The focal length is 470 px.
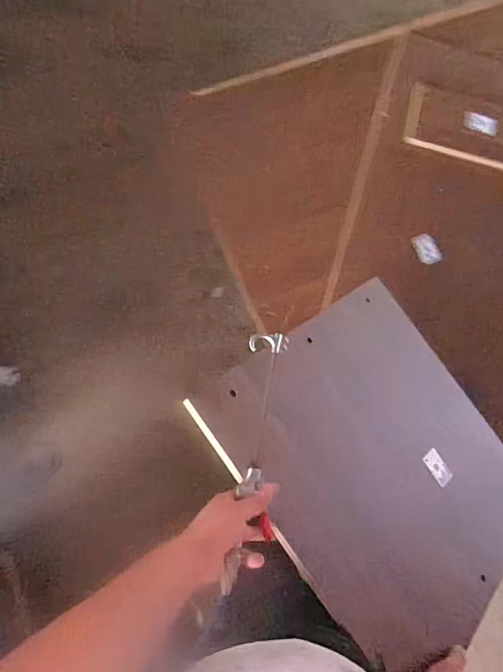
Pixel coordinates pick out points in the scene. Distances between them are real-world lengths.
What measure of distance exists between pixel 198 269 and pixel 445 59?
0.826m

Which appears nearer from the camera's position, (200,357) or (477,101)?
(477,101)

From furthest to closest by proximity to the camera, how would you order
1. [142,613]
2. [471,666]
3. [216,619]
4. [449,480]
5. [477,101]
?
1. [471,666]
2. [477,101]
3. [449,480]
4. [216,619]
5. [142,613]

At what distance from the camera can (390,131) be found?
3.565 feet

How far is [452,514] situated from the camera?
800 mm

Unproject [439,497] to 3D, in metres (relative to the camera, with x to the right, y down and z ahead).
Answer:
(0.330, 0.285, 0.809)

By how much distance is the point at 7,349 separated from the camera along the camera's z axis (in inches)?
56.27

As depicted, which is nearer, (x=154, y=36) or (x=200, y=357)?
(x=200, y=357)

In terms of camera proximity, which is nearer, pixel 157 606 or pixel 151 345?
pixel 157 606

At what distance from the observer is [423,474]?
2.703ft

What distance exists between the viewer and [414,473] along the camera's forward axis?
82.7 cm

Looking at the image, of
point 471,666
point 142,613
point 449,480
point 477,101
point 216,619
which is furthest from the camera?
point 471,666

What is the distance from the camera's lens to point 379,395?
85.4 centimetres

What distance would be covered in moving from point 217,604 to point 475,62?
4.136 ft

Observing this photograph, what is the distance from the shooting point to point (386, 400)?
0.853 meters

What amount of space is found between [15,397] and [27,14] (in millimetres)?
1280

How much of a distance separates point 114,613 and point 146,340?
3.271 feet

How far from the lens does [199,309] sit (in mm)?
1382

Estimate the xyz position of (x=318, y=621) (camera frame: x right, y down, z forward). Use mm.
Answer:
(91, 384, 623)

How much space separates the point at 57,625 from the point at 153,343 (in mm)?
1015

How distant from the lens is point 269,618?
599mm

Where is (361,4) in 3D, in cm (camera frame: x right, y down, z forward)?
(44.2, -131.9, 187.7)

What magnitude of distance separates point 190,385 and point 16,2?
140.2cm
